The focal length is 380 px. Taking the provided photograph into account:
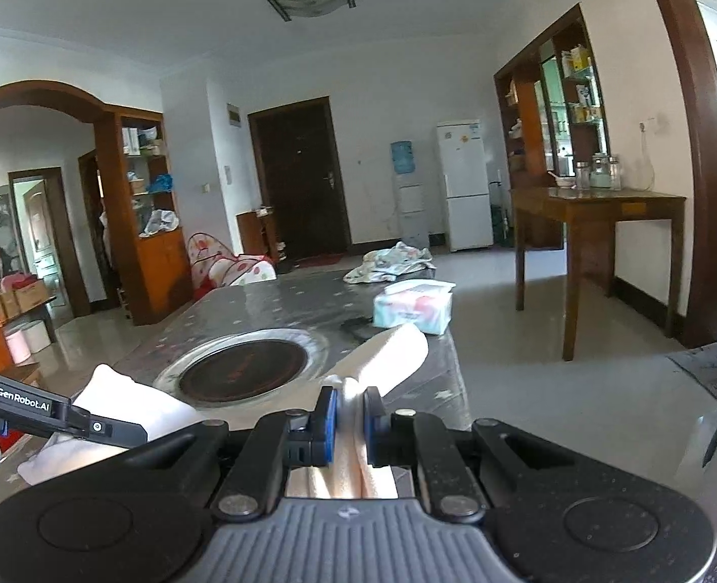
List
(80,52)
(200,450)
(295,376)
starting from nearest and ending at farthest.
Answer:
(200,450) → (295,376) → (80,52)

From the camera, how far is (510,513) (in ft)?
0.157

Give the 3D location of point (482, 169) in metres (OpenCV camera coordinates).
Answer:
(1.345, -1.331, 3.769)

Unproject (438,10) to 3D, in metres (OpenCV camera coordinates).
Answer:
(0.845, -2.894, 3.001)

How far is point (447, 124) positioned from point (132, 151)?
3255 mm

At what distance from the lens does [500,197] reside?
4.067m

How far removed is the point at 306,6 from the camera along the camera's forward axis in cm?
249.6

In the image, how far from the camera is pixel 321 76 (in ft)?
13.087

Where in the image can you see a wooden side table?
[573,270]

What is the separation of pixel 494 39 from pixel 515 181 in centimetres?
180.6

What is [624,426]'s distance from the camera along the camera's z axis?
3.583 feet

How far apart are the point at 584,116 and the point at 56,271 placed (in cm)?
613.6

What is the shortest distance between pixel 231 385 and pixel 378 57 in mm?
4461

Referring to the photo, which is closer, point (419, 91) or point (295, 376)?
point (295, 376)

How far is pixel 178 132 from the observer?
3466 millimetres

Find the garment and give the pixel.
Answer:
(388, 359)

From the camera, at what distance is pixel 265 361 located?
622 millimetres

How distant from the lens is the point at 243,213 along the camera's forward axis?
4.095 m

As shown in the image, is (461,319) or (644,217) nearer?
(644,217)
